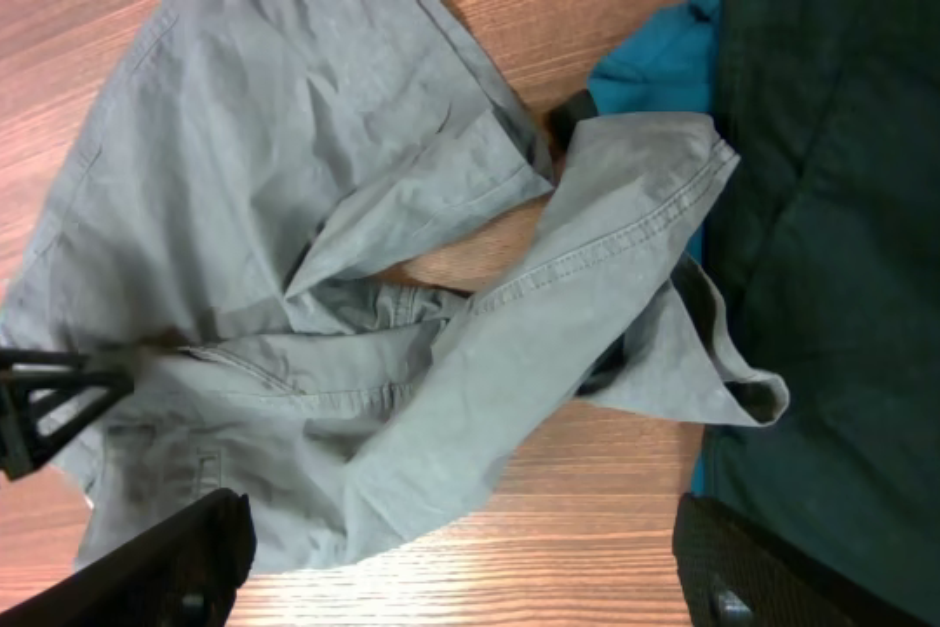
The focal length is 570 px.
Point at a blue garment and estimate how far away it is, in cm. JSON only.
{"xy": [651, 79], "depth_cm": 28.7}
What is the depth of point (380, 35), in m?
0.33
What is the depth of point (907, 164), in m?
0.27
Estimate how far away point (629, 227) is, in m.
0.22
